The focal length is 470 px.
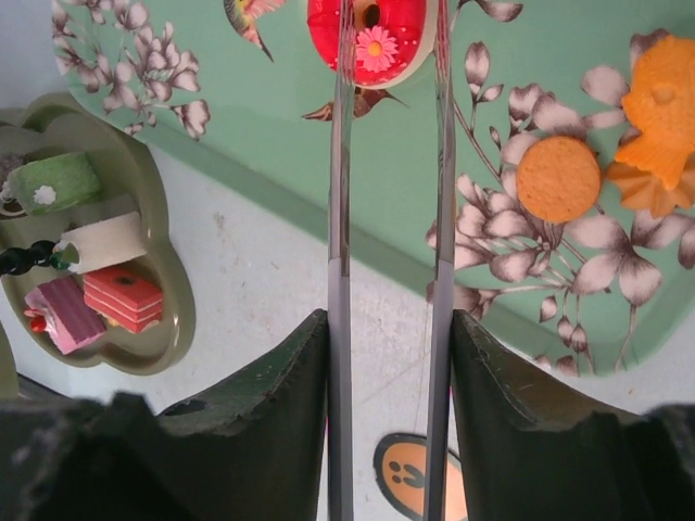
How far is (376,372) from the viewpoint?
338 mm

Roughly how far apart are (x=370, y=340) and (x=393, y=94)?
16.5cm

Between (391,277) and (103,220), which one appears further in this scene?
(103,220)

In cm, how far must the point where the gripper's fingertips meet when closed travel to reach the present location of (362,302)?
17.6

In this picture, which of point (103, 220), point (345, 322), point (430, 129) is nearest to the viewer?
point (345, 322)

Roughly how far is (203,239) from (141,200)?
0.185 feet

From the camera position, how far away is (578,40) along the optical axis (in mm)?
210

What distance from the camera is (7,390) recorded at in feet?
0.99

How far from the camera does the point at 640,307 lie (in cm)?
23.3

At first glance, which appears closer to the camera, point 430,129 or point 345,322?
point 345,322

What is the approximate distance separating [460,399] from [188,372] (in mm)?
378

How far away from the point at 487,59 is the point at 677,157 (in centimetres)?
10.2

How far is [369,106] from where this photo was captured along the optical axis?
271 mm

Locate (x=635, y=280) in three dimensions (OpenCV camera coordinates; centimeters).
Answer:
(15.1, 1.1, 23.0)

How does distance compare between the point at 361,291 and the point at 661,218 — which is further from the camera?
the point at 361,291

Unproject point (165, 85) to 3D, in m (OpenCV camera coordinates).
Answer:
(-0.127, -0.124, 0.342)

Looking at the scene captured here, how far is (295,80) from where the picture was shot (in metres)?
0.29

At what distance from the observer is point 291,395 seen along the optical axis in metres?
0.09

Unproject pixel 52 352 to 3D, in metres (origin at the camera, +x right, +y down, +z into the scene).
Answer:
(-0.307, 0.096, 0.516)

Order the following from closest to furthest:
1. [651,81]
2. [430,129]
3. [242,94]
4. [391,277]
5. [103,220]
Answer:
[651,81]
[430,129]
[391,277]
[242,94]
[103,220]

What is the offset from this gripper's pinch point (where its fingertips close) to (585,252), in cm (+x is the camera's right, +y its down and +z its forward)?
(11.3, -2.2, 8.9)

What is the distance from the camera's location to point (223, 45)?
307 mm

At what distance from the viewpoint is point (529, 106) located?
0.23 metres

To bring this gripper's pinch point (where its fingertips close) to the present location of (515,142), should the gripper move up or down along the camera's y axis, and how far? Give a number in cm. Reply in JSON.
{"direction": "up", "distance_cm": 8.0}

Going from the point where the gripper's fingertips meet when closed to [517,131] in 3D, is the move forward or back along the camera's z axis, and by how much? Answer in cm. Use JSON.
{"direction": "forward", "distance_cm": 8.7}

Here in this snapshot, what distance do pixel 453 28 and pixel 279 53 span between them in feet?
0.36

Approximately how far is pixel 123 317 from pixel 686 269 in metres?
0.41
